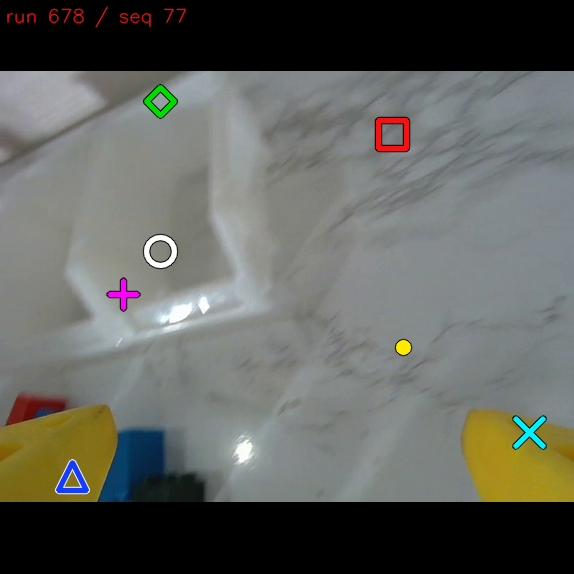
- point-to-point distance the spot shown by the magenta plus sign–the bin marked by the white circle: 6.6 cm
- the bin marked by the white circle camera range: 30.7 cm
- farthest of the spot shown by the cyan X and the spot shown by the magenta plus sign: the spot shown by the magenta plus sign
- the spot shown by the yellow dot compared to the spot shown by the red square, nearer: the spot shown by the yellow dot
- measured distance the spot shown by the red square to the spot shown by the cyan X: 23.5 cm
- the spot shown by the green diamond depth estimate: 27.0 cm
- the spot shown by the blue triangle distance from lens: 7.7 cm
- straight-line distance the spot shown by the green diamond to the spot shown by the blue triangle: 27.3 cm
